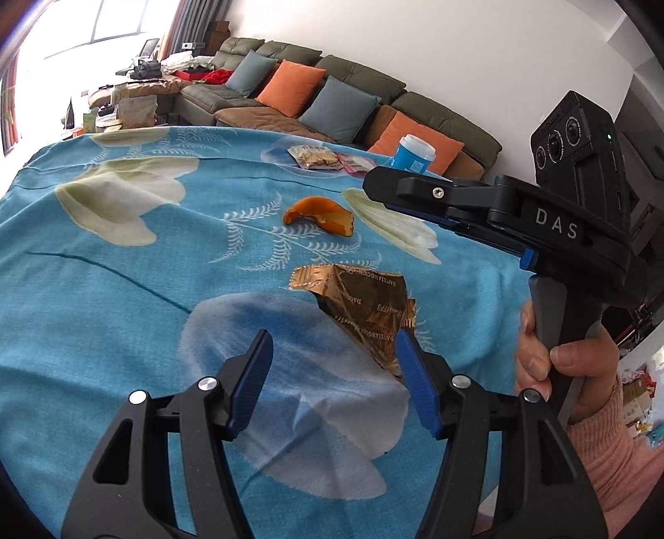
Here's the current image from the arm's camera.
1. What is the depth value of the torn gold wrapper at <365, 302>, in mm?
Approximately 150 millimetres.
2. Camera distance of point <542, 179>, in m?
Approximately 0.133 metres.
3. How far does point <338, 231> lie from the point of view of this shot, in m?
Approximately 0.222 metres.
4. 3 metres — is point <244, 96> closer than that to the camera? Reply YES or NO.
YES.
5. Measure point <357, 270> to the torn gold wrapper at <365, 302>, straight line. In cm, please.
Approximately 2.0 centimetres.
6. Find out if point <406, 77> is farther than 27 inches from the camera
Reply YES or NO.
YES.
